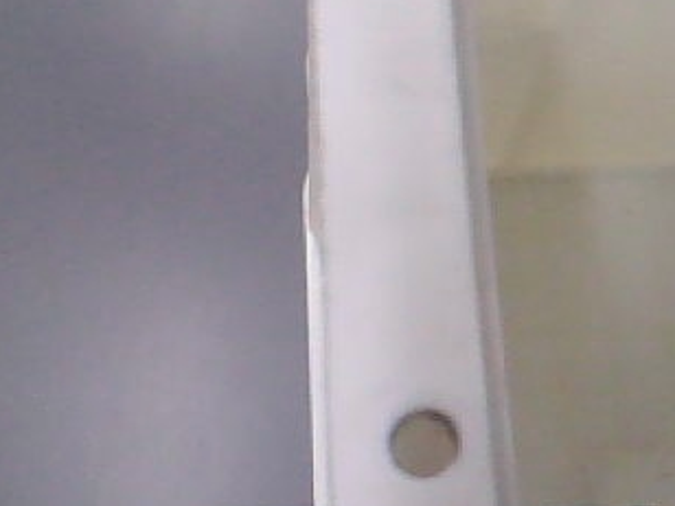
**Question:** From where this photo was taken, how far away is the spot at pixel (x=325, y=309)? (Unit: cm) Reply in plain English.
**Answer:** 10.0 cm from the camera.

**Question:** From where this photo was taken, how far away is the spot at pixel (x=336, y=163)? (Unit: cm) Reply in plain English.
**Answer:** 10.7 cm from the camera.

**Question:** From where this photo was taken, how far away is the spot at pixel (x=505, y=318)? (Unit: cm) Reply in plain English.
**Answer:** 34.2 cm from the camera.

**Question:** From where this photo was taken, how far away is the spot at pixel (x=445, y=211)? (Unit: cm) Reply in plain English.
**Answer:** 10.3 cm from the camera.

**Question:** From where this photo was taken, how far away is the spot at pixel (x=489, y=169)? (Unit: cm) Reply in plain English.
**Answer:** 36.0 cm from the camera.

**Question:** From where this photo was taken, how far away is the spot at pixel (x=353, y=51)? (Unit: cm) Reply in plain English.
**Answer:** 11.0 cm from the camera.

